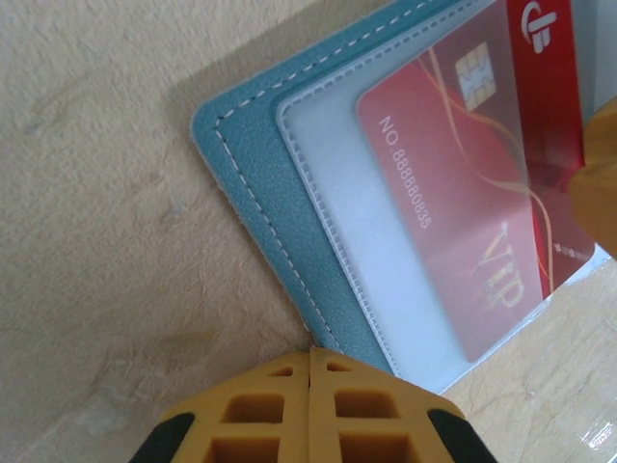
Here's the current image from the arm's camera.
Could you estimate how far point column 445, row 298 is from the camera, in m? Roughly 0.10 metres from the viewpoint.
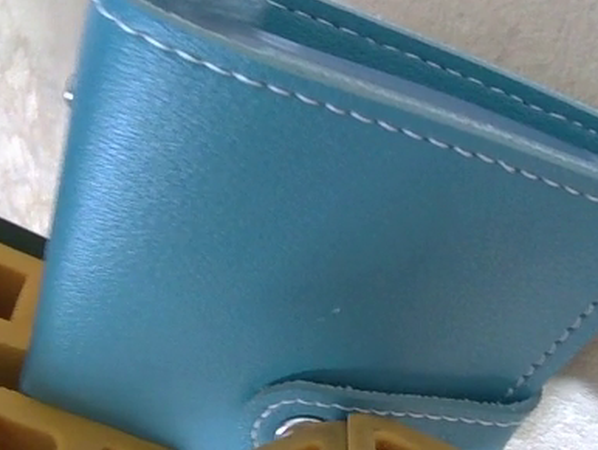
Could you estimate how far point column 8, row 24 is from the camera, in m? Roughly 0.22 metres from the viewpoint.
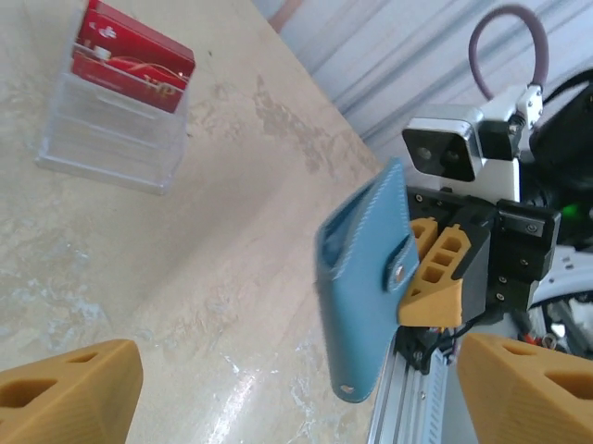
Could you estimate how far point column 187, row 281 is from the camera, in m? Roughly 0.33 metres from the viewpoint.
